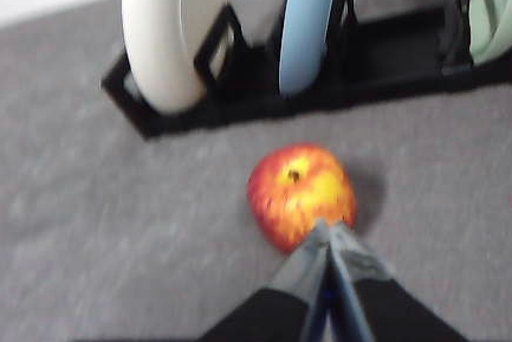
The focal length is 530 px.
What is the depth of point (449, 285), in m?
0.324
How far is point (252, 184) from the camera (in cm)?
35.3
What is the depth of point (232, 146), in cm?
49.3
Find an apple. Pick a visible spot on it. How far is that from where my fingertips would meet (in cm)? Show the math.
Where the fingertips would meet: pixel (329, 238), depth ~ 13.4 cm
Apple: pixel (302, 195), depth ~ 33.1 cm
Forward = object depth - fingertip depth = 33.1 - 13.4 = 19.7 cm
Right of the fingertips ~ -1.7 cm
Down from the fingertips ~ 1.2 cm
Straight-line distance = sqrt(forward**2 + right**2 + down**2) = sqrt(19.7**2 + (-1.7)**2 + 1.2**2) = 19.8 cm
